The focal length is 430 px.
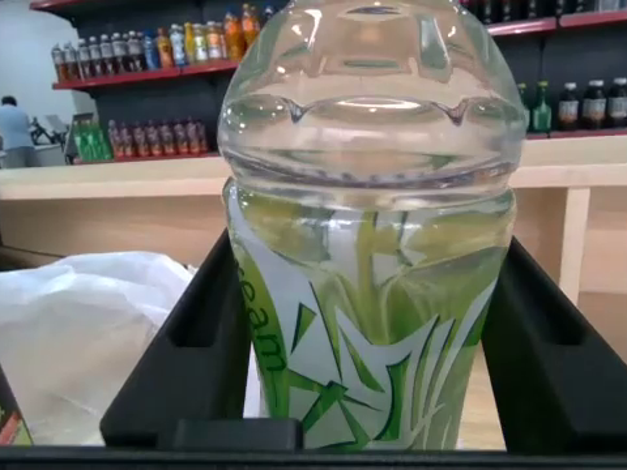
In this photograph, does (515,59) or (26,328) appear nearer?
(26,328)

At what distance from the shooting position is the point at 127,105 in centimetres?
224.0

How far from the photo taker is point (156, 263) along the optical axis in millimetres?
412

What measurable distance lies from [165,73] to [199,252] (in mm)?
1553

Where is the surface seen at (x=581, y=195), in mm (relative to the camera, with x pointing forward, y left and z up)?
(352, -229, 34)

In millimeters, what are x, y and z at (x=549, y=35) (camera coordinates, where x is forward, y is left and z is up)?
(1650, -942, 797)

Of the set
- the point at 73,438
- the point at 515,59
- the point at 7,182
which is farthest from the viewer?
the point at 515,59

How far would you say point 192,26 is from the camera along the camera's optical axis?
184.8cm

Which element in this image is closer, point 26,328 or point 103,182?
point 26,328

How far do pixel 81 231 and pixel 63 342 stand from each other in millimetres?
319

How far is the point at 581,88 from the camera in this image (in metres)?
1.688

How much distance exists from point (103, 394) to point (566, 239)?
450 mm

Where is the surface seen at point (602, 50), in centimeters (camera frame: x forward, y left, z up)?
(161.4, -113.9, 72.9)

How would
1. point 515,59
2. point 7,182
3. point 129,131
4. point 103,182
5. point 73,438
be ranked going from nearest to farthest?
point 73,438 → point 103,182 → point 7,182 → point 515,59 → point 129,131

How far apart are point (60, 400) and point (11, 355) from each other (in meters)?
0.062

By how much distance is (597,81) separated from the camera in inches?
64.44

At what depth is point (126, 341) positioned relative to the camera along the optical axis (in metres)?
0.429

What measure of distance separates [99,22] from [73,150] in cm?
61.4

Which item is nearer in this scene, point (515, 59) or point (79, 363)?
point (79, 363)

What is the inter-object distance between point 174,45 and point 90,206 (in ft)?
4.853

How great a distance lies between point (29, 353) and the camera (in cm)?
38.6

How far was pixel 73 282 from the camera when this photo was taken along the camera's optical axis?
0.372 meters

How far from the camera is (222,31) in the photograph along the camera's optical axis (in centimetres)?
184.0
